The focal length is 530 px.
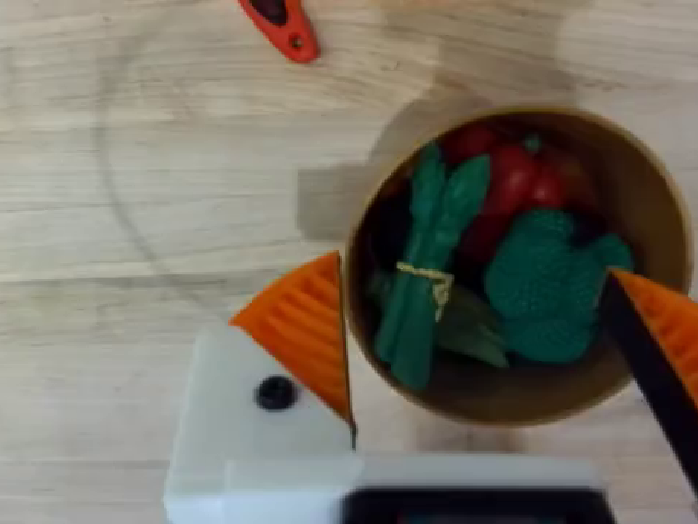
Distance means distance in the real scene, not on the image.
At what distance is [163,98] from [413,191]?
0.17 m

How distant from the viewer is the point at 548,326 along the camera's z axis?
0.22m

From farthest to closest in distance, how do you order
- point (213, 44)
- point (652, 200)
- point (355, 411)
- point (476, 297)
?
point (355, 411) → point (213, 44) → point (476, 297) → point (652, 200)

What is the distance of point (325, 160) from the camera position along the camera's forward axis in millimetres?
302

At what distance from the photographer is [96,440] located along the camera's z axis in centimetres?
37.1

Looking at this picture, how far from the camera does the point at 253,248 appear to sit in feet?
1.05

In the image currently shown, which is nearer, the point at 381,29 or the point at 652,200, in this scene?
the point at 652,200

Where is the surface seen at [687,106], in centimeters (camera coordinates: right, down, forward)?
(17.8, -8.1, 27.8)

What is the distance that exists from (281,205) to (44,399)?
8.61 inches

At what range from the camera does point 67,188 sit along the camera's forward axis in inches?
12.58

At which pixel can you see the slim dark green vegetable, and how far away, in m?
[422,270], 0.218 m

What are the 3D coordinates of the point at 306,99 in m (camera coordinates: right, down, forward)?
(-0.024, -0.090, 0.294)

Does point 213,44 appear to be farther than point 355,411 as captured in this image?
No

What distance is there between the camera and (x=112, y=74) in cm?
29.9

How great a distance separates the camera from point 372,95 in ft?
0.95

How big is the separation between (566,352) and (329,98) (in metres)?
0.18

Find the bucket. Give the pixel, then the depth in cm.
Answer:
[647, 191], 21.6 cm

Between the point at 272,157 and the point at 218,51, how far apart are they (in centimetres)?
6.3

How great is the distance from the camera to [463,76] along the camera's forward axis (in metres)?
0.28
